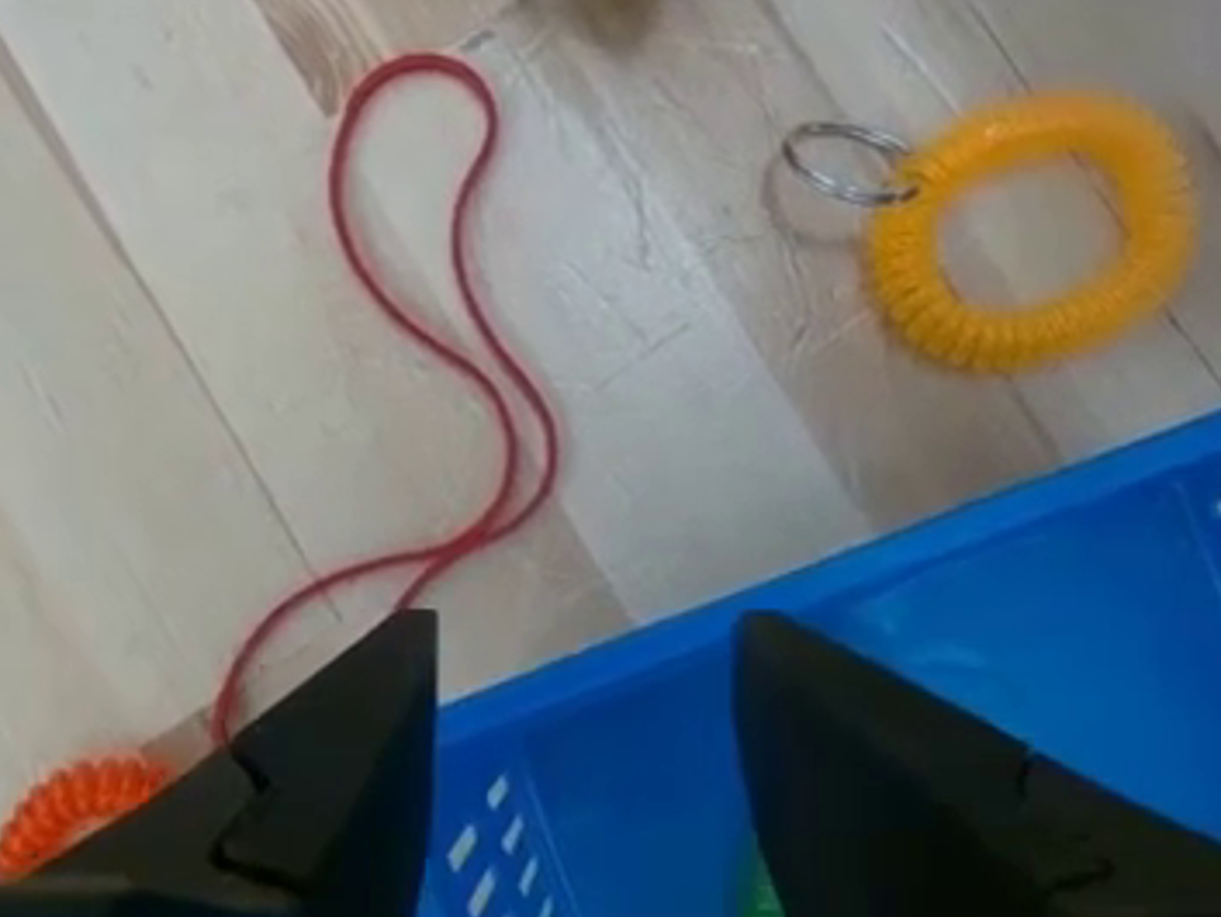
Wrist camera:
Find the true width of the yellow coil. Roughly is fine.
Approximately 57mm
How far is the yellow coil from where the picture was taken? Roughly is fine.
Approximately 193mm
